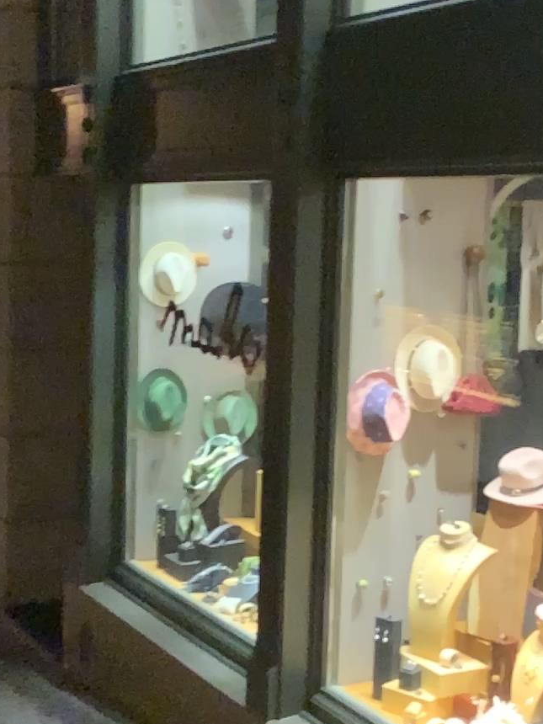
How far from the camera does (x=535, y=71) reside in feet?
11.6

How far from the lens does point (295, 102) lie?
4.46m

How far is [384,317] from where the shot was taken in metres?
4.77

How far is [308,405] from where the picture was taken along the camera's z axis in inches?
182

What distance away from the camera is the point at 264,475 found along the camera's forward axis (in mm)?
4654

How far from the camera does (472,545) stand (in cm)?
469

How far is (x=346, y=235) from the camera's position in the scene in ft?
15.2

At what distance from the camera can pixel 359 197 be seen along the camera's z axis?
465 centimetres
